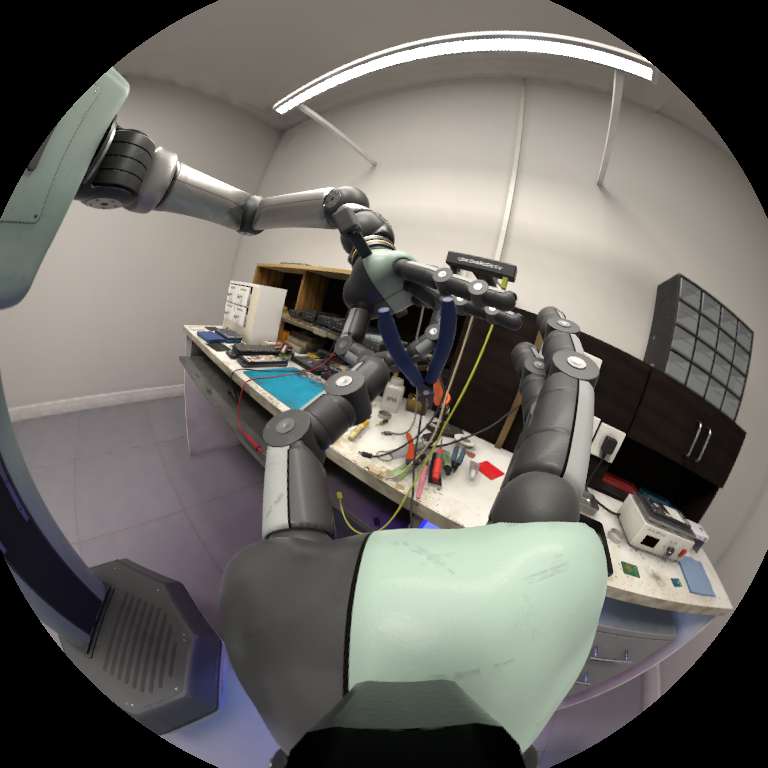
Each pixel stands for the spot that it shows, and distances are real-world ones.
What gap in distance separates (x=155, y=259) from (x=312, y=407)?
2092 mm

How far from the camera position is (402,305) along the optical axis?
268 mm

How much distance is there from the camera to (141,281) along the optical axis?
42.58 inches

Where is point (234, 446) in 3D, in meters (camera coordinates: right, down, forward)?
(-0.960, 0.401, 1.388)

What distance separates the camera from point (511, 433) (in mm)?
588

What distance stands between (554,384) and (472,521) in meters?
0.339

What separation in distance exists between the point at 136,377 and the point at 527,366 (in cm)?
229.9

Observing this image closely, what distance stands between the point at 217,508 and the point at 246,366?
2.601 ft

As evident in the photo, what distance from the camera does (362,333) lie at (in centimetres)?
24.7

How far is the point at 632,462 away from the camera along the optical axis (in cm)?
51.7

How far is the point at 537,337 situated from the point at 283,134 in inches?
102.29

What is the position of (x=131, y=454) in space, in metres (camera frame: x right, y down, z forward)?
(-1.457, 0.407, 0.887)

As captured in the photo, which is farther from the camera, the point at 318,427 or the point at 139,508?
the point at 139,508

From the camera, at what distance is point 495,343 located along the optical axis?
59.1 cm

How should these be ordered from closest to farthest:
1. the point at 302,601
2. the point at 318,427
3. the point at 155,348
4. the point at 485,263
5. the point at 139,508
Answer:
the point at 302,601, the point at 318,427, the point at 485,263, the point at 139,508, the point at 155,348

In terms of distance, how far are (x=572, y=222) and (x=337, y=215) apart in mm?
880

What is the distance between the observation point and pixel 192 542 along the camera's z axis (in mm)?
680

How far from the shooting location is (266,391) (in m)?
0.554

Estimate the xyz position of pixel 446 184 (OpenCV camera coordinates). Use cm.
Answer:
(25.4, -81.0, 77.7)

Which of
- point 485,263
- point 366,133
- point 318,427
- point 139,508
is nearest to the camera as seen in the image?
point 318,427

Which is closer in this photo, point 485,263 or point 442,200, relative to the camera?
point 485,263

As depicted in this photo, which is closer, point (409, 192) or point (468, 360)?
point (468, 360)

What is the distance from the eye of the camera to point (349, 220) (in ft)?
0.619
